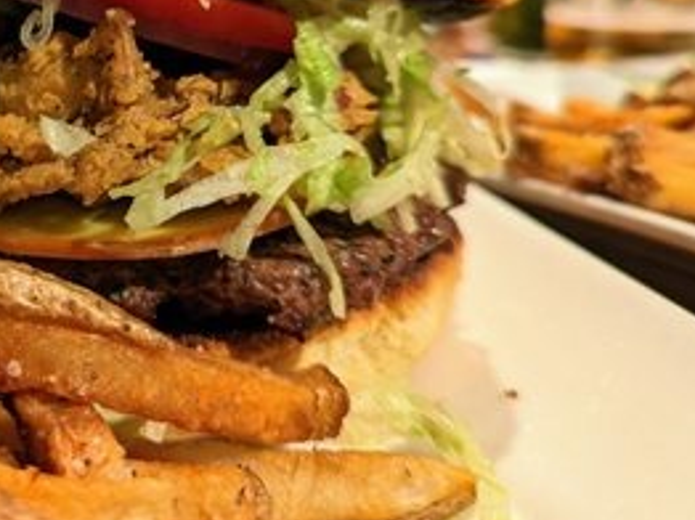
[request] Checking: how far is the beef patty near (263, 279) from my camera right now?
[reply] Somewhere near 34.9 cm.
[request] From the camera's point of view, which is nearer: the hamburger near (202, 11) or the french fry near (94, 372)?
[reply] The french fry, by the look of it.
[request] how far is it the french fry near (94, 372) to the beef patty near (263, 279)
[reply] That's roughly 5.3 cm.
